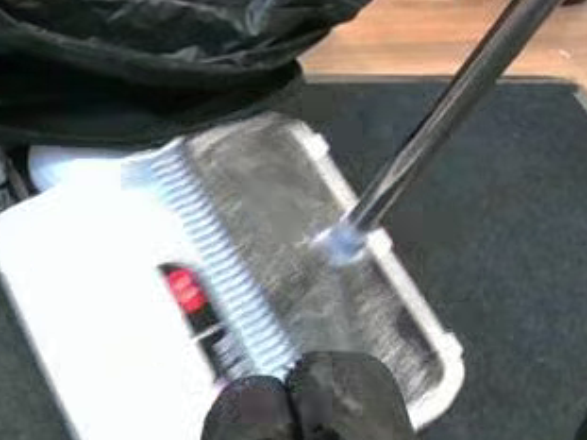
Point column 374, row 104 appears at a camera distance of 767 mm.
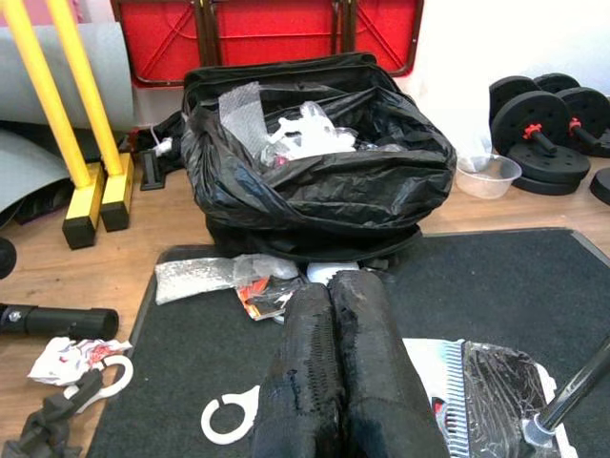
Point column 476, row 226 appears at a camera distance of 910 mm.
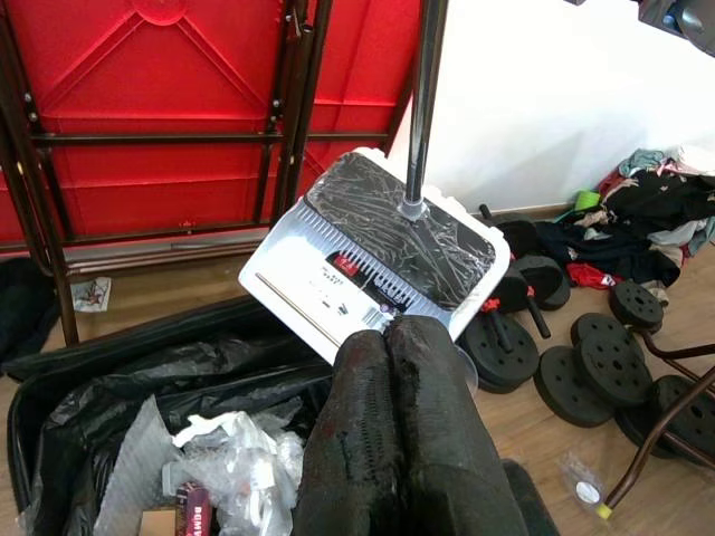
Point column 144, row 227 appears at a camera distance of 841 mm.
